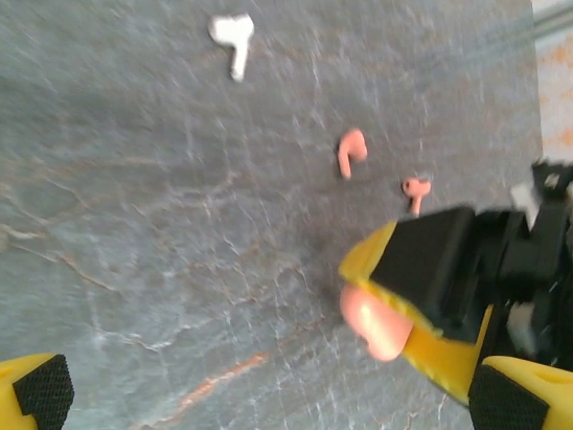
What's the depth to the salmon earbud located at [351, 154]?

approximately 28.1 centimetres

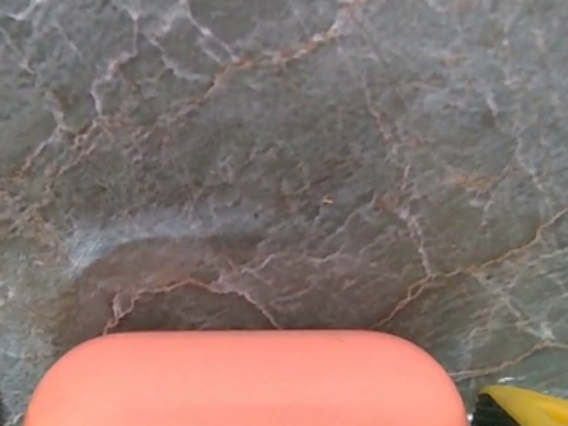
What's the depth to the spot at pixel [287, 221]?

approximately 8.0 centimetres

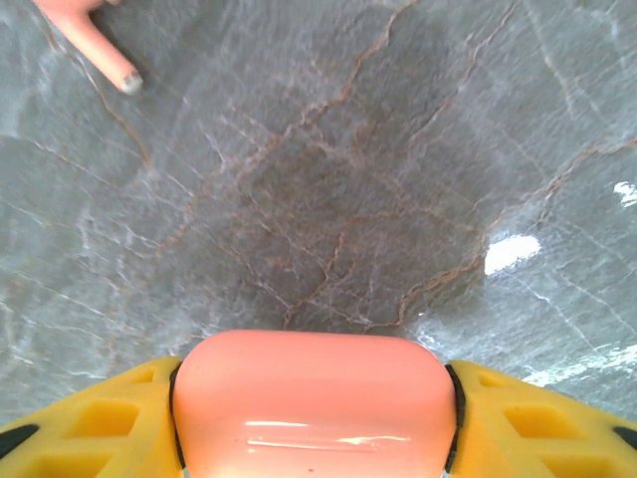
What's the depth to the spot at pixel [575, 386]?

approximately 11.2 centimetres

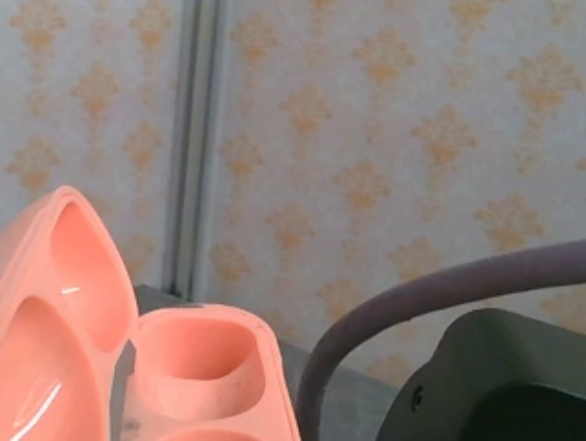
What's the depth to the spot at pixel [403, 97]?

approximately 67.1 centimetres

